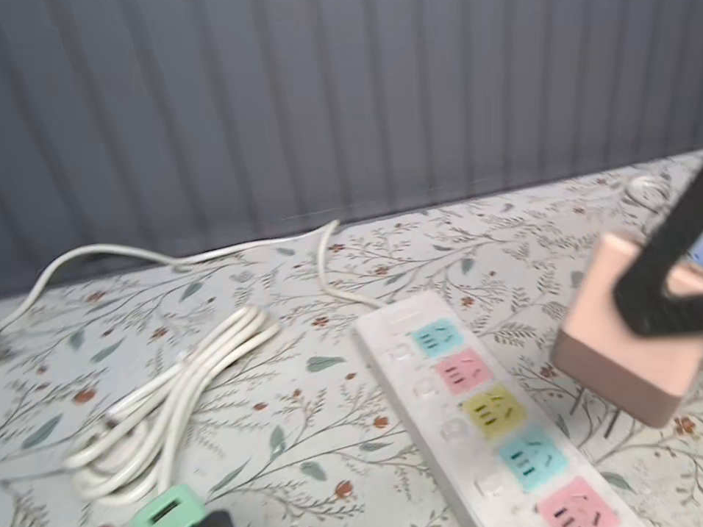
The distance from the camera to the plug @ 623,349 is 0.132 m.
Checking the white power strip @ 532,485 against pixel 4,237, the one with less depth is the white power strip @ 532,485.
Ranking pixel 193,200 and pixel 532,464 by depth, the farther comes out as pixel 193,200.
